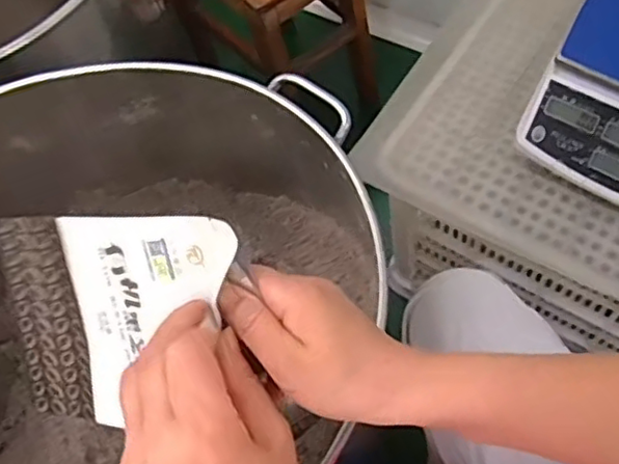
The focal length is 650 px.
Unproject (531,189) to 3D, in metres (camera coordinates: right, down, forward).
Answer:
(0.269, -0.052, 0.745)

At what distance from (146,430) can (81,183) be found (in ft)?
1.755

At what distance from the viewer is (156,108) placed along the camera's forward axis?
30.12 inches

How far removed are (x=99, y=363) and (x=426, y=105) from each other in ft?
1.682

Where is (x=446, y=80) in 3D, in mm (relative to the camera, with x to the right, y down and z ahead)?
(182, -201, 831)

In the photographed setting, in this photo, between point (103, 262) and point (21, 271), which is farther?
point (21, 271)

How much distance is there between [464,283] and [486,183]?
0.581 feet

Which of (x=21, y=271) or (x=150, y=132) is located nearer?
(x=21, y=271)

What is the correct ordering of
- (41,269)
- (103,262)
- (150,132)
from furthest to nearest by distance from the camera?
1. (150,132)
2. (41,269)
3. (103,262)

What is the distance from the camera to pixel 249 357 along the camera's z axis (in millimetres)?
361

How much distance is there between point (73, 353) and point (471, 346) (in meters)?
0.336

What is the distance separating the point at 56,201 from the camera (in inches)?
31.96

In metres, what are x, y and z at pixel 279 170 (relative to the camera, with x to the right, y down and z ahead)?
(-0.027, -0.074, 0.795)

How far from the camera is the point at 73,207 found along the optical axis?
2.687ft

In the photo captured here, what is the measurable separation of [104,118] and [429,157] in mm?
362

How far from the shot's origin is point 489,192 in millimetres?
759

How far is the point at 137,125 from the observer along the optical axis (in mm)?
778

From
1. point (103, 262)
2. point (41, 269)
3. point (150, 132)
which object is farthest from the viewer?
point (150, 132)

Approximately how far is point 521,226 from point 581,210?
0.074m

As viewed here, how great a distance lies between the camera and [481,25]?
84.6 centimetres

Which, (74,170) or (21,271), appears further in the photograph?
(74,170)

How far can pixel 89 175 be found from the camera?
805 mm

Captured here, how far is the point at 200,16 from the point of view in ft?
3.829
